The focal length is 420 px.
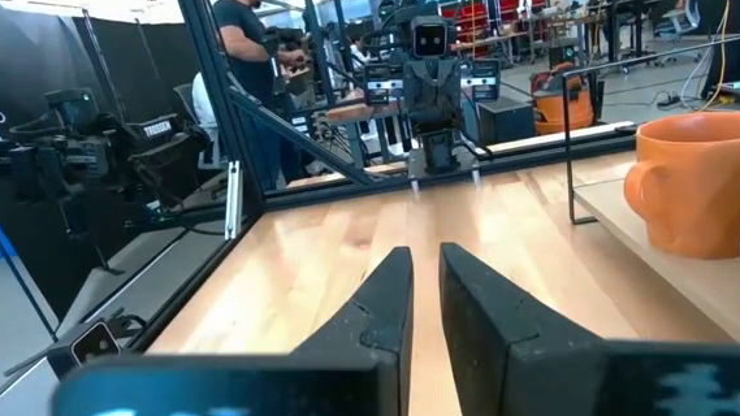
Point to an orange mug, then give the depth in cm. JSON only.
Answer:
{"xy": [706, 178], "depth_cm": 28.7}

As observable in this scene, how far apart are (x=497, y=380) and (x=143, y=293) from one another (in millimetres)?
627

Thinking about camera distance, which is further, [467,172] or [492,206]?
[467,172]

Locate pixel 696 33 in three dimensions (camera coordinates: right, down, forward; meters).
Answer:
(2.974, -1.593, 3.729)

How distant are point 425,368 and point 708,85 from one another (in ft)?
14.642

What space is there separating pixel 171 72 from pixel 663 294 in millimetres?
4219

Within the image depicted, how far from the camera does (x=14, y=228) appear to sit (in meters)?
2.395

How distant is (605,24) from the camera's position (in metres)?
4.347

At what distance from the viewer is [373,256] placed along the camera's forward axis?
544 mm

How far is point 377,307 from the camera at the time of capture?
7.3cm

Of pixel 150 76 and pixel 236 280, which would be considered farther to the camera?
pixel 150 76

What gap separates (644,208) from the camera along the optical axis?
312 millimetres

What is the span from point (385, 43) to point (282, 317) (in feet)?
1.364

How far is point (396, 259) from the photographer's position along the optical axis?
9.7 cm

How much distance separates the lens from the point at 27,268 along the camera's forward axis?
240.5 centimetres

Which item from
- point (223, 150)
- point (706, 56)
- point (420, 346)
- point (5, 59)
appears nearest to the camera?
point (420, 346)

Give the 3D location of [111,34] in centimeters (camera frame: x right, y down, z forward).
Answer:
(-202.5, -136.1, 331.9)

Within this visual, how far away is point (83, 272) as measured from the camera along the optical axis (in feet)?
9.176
